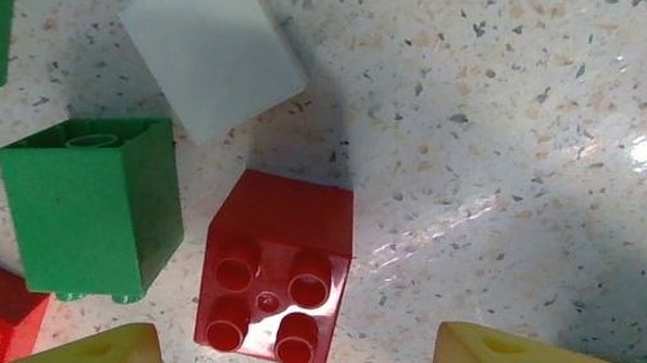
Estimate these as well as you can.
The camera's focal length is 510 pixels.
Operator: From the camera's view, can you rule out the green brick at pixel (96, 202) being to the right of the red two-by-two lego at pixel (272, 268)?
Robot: Yes
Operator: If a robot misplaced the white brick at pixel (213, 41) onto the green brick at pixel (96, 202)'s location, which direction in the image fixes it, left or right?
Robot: Right
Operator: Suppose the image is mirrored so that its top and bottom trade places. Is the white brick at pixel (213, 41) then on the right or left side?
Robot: Left
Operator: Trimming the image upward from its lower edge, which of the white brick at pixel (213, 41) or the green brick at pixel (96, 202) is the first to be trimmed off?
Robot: The green brick
